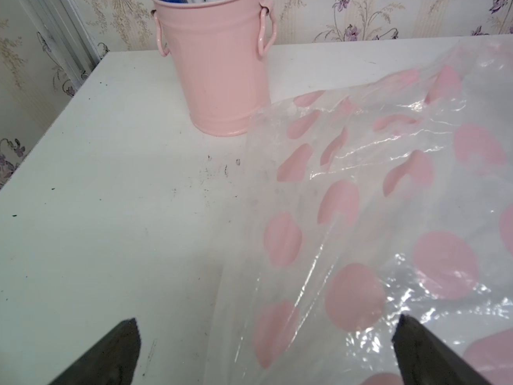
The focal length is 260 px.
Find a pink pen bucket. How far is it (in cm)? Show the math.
Location: (222, 69)
Endpoints: (210, 1), (237, 135)
Span in the image = √((237 − 210)² + (135 − 1)²) = 137 px
Actual span ≈ 11.0 cm
Distance = focal length × actual span ÷ span in the image = 260 × 11.0 ÷ 137 = 20.9 cm
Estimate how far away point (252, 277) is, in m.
0.18
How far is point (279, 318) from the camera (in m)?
0.17
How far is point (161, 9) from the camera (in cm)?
19.2
